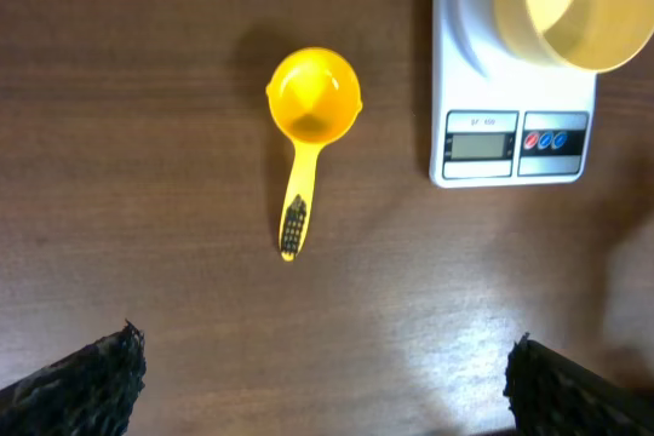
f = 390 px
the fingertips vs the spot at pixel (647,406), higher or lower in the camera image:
higher
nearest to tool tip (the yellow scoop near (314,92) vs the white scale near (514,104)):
the yellow scoop
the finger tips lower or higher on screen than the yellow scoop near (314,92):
lower
